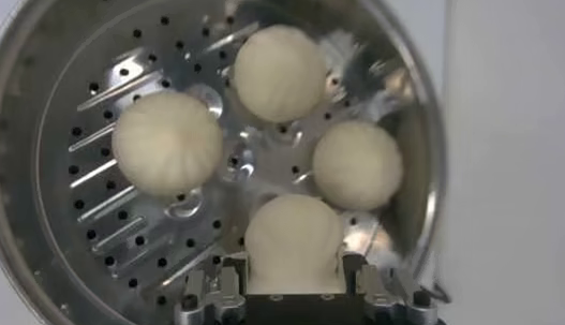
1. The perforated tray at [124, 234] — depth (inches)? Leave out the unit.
9.9
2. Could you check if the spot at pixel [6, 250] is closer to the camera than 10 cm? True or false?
false
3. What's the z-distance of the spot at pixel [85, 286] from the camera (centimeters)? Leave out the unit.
22.9
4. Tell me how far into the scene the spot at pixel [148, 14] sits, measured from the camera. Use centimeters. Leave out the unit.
28.1
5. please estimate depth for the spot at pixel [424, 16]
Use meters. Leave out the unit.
0.531
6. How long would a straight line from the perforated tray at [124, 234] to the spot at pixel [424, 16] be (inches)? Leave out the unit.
19.8
